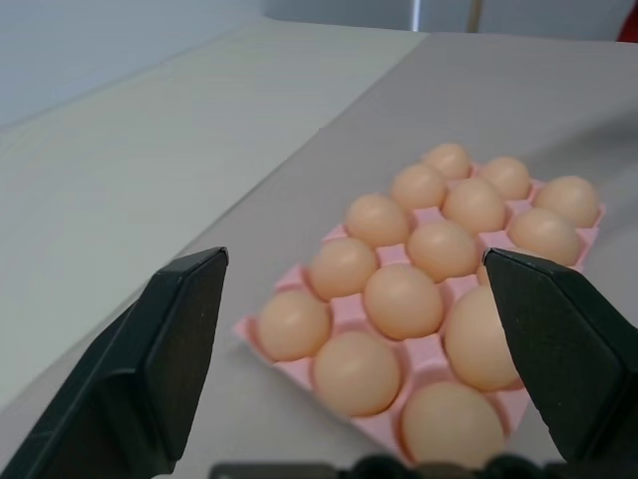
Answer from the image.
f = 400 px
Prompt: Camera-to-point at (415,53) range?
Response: 62.3 centimetres or so.

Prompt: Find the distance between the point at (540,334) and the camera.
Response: That's 8.0 centimetres.

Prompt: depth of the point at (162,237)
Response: Roughly 31.0 centimetres.

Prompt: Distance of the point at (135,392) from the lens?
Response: 6.0 centimetres from the camera.

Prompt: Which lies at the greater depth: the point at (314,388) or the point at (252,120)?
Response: I'd go with the point at (252,120).

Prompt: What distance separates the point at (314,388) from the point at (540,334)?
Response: approx 12.2 centimetres

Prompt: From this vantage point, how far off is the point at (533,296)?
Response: The point at (533,296) sits about 8.3 centimetres away.

